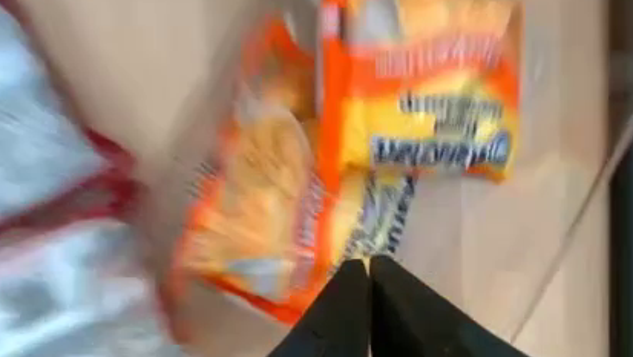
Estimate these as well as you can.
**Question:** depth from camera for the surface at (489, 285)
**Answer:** 301 millimeters.

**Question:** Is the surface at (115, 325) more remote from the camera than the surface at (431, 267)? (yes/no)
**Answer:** No.

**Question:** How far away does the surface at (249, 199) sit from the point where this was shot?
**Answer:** 230 millimeters.

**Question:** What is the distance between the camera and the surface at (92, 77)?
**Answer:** 256 millimeters.

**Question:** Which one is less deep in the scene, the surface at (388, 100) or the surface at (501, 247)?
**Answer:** The surface at (388, 100).

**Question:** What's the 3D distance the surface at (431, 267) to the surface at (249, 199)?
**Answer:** 126 millimeters.

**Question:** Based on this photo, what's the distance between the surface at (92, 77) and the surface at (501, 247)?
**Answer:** 250 millimeters.

